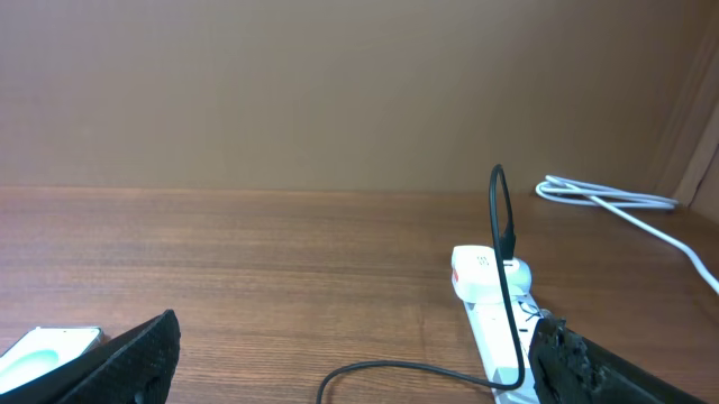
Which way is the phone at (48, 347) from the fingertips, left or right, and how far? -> left by 26.9cm
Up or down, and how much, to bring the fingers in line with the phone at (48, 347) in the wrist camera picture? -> down by 17.6cm
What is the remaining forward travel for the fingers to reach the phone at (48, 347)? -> approx. 16.0cm
